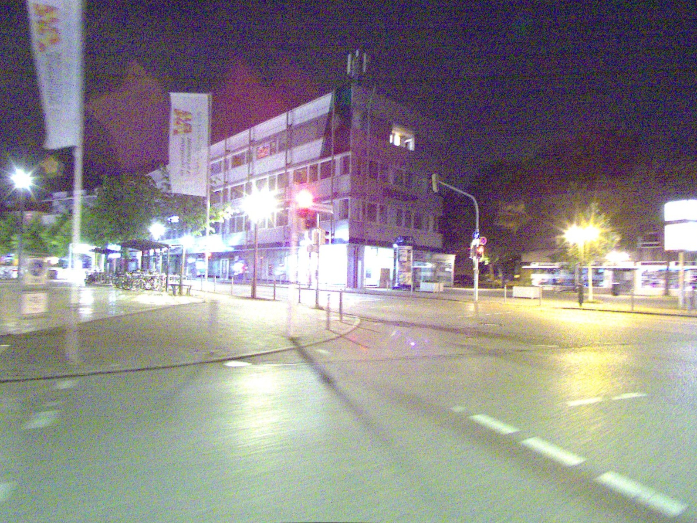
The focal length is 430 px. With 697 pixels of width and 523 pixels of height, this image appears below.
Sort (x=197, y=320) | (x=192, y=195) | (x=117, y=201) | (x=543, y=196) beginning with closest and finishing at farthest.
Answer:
(x=197, y=320), (x=192, y=195), (x=117, y=201), (x=543, y=196)

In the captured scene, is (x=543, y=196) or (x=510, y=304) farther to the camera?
(x=543, y=196)

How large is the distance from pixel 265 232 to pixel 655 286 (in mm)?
37861

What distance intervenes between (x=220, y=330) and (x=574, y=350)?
24.6 ft

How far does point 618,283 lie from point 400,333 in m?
43.4

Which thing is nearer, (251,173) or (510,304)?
(510,304)

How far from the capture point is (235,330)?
9719 mm

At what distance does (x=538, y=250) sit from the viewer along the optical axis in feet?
160

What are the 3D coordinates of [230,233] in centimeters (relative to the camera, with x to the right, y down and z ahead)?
(-1328, -296, 4746)

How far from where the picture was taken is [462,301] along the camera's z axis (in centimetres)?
2153

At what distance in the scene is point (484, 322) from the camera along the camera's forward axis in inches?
541

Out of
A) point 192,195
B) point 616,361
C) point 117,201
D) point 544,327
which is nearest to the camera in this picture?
point 616,361

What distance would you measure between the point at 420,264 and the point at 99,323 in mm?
37329

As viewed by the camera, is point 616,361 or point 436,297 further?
point 436,297

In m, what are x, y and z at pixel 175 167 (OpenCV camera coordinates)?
(-6.69, -3.47, 16.28)

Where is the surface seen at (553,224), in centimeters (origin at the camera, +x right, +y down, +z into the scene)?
(1860, -326, 4009)

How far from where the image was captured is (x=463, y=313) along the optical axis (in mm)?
16200

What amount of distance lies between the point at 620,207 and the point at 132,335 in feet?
135

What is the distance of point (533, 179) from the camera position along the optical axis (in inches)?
2622

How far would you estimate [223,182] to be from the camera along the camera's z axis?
48.7 metres

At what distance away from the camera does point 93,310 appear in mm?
12115

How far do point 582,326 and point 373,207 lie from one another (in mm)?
30670

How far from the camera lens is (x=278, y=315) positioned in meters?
12.9
